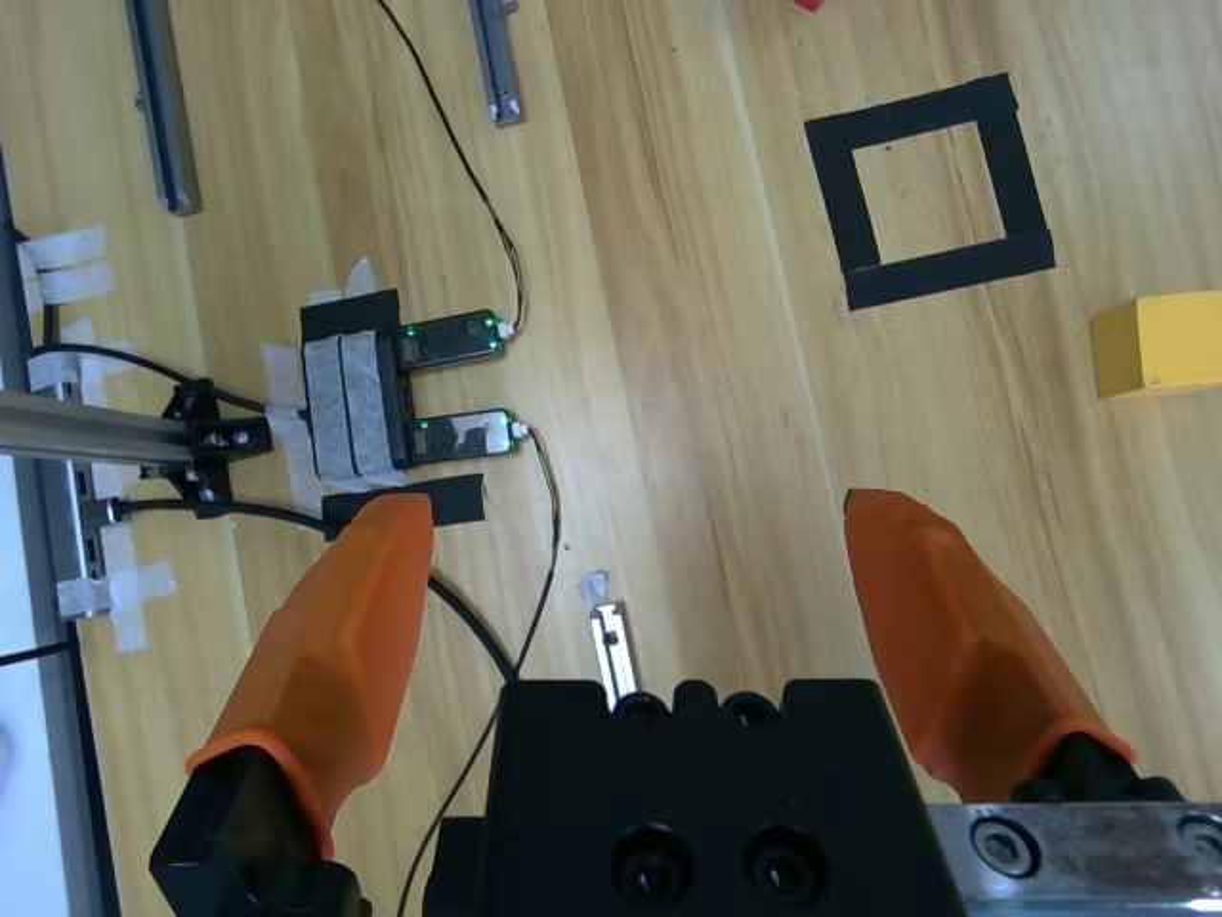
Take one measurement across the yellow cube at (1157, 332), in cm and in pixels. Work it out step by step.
Physical size: about 4.3 cm
Edge pixels: (1154, 295), (1162, 392)
Apparent size = sqrt((1162 - 1154)^2 + (392 - 295)^2) = 97 px
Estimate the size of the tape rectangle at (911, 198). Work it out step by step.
Physical size: about 10.3 cm
Edge pixels: (828, 219), (1032, 169)
Apparent size = sqrt((1032 - 828)^2 + (219 - 169)^2) = 210 px
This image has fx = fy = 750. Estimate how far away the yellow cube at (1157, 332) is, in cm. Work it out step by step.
Depth = focal length * physical size / apparent size = 750 * 4.3 / 97 = 33.2 cm
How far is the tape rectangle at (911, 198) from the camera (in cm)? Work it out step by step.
Depth = focal length * physical size / apparent size = 750 * 10.3 / 210 = 36.8 cm
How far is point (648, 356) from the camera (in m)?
0.39
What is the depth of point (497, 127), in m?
0.40
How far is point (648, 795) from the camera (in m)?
0.07
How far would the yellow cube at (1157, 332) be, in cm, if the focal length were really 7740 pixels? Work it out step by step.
Depth = focal length * physical size / apparent size = 7740 * 4.3 / 97 = 343.1 cm
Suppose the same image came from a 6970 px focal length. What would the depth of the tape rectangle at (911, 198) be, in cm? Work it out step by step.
Depth = focal length * physical size / apparent size = 6970 * 10.3 / 210 = 341.9 cm
